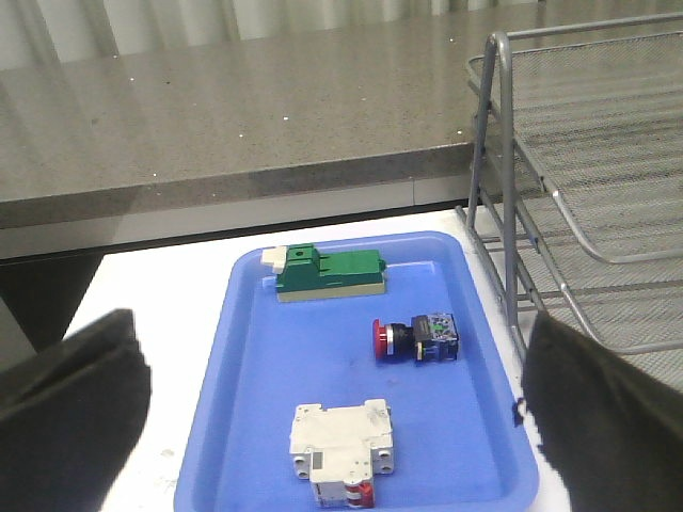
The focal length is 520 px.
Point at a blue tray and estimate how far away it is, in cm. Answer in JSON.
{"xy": [281, 356], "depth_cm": 51.1}
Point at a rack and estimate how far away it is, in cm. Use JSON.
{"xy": [584, 154], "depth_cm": 46.2}
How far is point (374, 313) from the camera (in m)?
0.545
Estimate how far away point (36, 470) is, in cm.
6.8
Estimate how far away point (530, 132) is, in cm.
50.1
